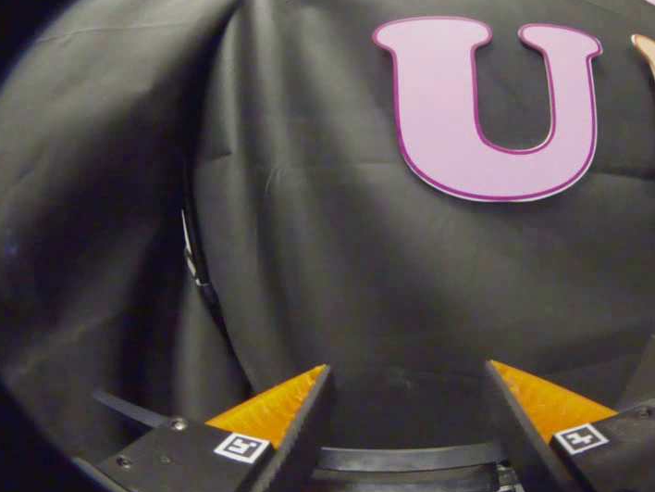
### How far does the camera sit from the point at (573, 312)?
32.5 cm.

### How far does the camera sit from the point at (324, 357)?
43.9 cm.

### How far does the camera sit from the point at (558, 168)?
28.1 cm.

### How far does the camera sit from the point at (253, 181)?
37.2 cm.

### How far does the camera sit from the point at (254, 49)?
36.4 cm.

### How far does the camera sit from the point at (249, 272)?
37.4 cm.

